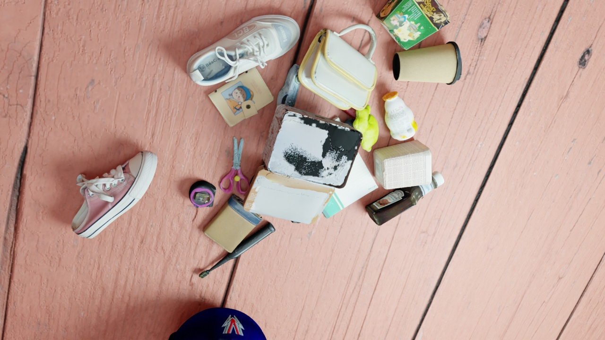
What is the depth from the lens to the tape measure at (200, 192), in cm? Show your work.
Edge pixels: (202, 180), (202, 207)
Real size parallel to the image plane: about 6.1 cm
Apparent size = 207 - 180 = 27 px
Focal length: about 430 px
Distance from the camera = focal length * real size / apparent size = 430 * 6.1 / 27 = 97.1 cm
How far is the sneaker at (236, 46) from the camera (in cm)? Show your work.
Edge pixels: (194, 82), (294, 19)
Real size parallel to the image plane: about 23.0 cm
Apparent size = sqrt((294 - 194)^2 + (82 - 19)^2) = 118 px
Distance from the camera = focal length * real size / apparent size = 430 * 23.0 / 118 = 83.8 cm
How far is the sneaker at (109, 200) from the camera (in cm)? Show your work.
Edge pixels: (71, 226), (157, 157)
Real size parallel to the image plane: about 22.3 cm
Apparent size = sqrt((157 - 71)^2 + (226 - 157)^2) = 110 px
Distance from the camera = focal length * real size / apparent size = 430 * 22.3 / 110 = 87.2 cm
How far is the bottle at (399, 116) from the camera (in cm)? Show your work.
Edge pixels: (388, 92), (408, 139)
Real size parallel to the image plane: about 11.4 cm
Apparent size = sqrt((408 - 388)^2 + (139 - 92)^2) = 51 px
Distance from the camera = focal length * real size / apparent size = 430 * 11.4 / 51 = 96.1 cm
